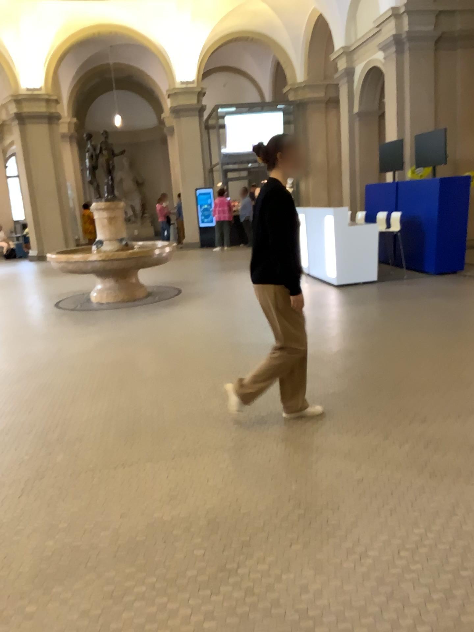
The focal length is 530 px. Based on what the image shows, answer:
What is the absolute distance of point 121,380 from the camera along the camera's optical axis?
435cm

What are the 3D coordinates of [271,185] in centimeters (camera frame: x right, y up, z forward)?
(19, 71, 293)

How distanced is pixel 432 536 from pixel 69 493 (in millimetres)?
1733

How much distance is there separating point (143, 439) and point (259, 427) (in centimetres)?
72

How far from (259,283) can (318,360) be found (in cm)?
167

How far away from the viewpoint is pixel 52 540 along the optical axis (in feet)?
7.64

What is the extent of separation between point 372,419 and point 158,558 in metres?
1.65

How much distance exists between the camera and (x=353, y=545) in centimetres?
214

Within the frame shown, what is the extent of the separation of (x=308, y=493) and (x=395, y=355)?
7.38 ft

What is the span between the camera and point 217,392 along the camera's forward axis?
3.93 meters

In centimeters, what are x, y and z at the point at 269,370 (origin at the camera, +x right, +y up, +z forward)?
(19, -34, 318)

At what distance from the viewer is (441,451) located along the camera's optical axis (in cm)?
283

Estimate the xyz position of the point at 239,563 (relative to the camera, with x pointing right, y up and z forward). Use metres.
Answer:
(0.01, -0.98, 2.09)

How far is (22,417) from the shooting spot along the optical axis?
3.75 m

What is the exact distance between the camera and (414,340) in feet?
15.9

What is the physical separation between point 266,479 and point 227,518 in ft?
1.22

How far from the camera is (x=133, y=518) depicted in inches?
96.1

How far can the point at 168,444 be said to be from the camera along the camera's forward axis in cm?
315
